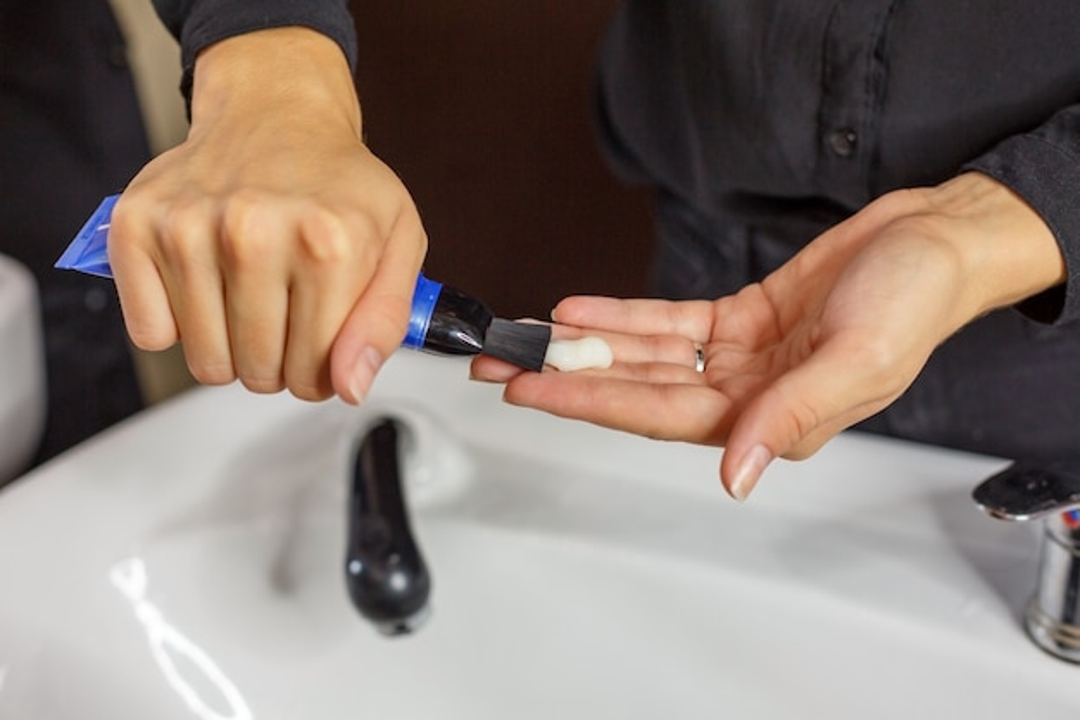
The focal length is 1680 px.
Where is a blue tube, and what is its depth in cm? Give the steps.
Location: (97, 265)
Edge pixels: (73, 240), (432, 313)
Apparent span = √((432 − 73)² + (313 − 240)²) = 366 px
Actual span ≈ 12.5 cm
Depth = focal length × actual span / apparent span = 1680 × 12.5 / 366 = 57.4 cm
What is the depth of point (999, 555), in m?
0.69
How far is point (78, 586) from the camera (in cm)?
69.9
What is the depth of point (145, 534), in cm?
72.5
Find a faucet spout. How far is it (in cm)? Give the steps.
Location: (383, 537)
Edge pixels: (375, 422), (394, 634)
Apparent span = √((394 − 375)² + (634 − 422)²) = 213 px
Actual span ≈ 8.5 cm
Depth = focal length × actual span / apparent span = 1680 × 8.5 / 213 = 67.0 cm
